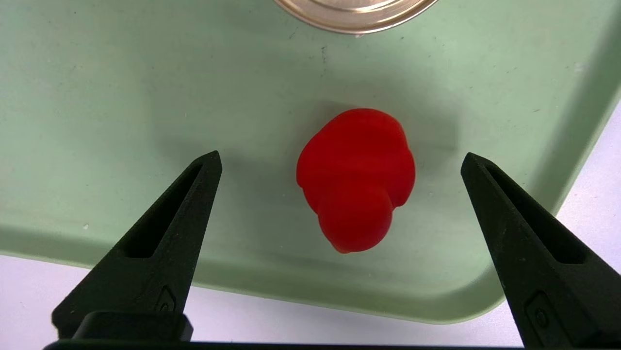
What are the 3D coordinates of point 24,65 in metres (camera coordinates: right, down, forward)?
(-0.118, -0.046, 0.128)

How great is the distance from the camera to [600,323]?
0.060m

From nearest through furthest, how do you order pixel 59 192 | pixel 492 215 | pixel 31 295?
1. pixel 492 215
2. pixel 59 192
3. pixel 31 295

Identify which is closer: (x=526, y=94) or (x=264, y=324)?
(x=526, y=94)

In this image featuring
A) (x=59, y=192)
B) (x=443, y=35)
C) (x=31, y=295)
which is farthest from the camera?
(x=31, y=295)

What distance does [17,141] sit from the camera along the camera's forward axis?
0.141 meters

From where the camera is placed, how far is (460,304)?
0.164m

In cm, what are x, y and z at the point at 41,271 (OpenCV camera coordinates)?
(-14.8, 5.2, 17.0)

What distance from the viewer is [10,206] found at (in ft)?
0.504

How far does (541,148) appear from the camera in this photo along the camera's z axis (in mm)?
135

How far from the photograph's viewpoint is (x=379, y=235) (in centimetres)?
10.9

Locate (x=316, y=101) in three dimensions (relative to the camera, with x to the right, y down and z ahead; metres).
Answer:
(0.001, -0.031, 0.130)

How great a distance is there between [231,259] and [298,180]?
0.066 meters

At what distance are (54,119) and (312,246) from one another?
0.425 feet

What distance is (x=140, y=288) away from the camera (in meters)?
0.065

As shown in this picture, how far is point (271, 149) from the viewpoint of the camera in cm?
13.9

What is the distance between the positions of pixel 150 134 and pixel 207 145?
0.084ft

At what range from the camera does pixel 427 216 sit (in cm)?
14.9

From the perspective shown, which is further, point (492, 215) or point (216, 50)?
point (216, 50)

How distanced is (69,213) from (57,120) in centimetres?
4.7

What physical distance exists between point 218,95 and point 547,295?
0.415 ft

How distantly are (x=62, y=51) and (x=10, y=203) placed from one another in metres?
0.083

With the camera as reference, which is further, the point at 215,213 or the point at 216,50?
the point at 215,213
